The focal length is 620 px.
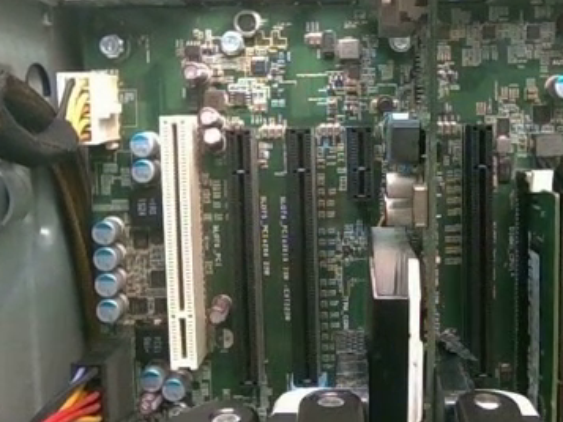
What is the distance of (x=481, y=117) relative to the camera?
0.210 m

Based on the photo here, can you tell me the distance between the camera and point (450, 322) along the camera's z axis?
0.220 m

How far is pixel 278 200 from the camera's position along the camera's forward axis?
0.728ft

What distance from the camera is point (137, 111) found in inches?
8.76

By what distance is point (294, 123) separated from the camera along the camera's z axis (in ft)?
0.715

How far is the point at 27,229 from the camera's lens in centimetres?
20.5

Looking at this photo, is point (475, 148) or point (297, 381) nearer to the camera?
point (475, 148)

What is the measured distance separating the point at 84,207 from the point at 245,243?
0.186 ft

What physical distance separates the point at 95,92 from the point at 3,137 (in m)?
0.046

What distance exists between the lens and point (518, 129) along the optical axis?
0.685 ft

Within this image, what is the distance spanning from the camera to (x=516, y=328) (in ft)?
0.710

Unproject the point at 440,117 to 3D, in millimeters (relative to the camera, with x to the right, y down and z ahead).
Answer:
(56, -33, 211)

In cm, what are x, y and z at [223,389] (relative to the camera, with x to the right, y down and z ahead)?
(-2.0, 6.4, 23.5)

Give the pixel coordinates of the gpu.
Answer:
(393, 405)

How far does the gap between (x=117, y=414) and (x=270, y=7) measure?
14.6 centimetres

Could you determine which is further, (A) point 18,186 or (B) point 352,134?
(B) point 352,134

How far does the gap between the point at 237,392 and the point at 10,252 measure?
92mm
